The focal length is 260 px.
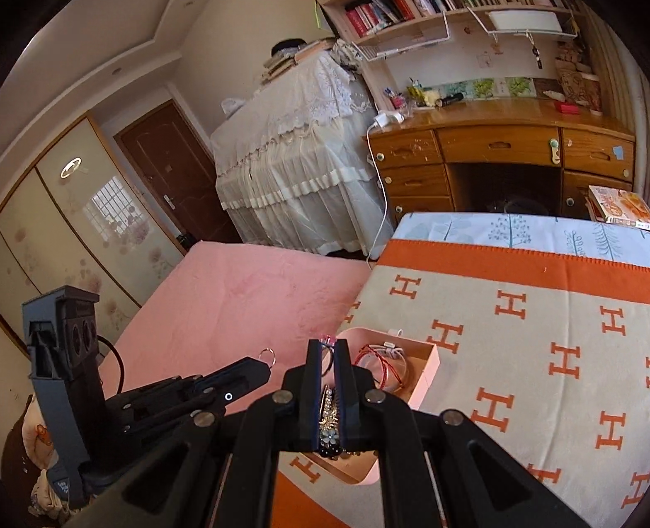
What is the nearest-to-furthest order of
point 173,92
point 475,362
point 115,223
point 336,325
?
point 475,362
point 336,325
point 115,223
point 173,92

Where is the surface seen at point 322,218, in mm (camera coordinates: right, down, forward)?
(-14, -271, 1501)

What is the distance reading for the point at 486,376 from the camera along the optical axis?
0.231 m

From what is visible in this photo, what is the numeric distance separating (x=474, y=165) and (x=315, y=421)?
118.1cm

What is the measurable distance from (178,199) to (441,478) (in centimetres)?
330.2

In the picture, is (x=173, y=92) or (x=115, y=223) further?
(x=173, y=92)

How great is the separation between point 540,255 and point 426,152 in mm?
755

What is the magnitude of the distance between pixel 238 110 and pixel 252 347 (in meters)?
1.706

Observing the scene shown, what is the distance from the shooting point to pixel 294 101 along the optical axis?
3.857 feet

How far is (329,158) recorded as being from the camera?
1129 mm

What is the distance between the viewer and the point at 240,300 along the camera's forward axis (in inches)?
34.12

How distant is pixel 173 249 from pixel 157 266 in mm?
245

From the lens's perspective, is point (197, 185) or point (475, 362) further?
point (197, 185)

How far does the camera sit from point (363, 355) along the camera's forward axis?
0.303 metres

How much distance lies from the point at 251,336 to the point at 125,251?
210.8cm

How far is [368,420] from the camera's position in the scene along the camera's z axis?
0.071 m

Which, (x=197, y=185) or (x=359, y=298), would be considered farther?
(x=197, y=185)

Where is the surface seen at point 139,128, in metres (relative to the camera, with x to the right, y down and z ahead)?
(-2.228, -1.689, 2.137)

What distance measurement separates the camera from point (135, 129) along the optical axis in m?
2.100

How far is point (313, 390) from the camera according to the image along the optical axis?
0.270ft

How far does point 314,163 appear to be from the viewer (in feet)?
3.968

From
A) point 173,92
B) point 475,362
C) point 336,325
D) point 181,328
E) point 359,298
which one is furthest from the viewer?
point 173,92

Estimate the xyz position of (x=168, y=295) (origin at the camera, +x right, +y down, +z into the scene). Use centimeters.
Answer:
(-94.9, 17.6, 132.7)
